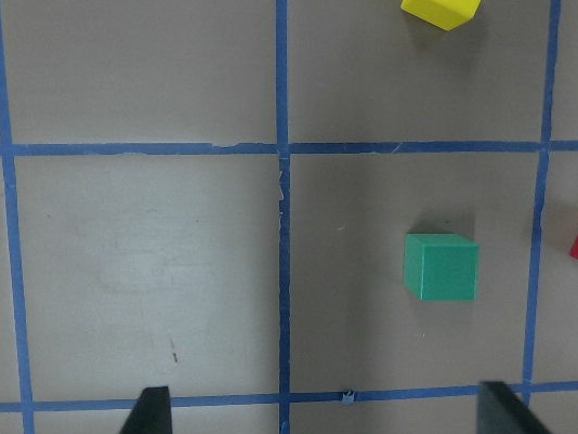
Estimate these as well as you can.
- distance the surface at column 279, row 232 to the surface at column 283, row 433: 7.9 inches
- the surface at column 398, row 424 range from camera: 19.6 inches
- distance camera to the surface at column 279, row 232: 18.1 inches
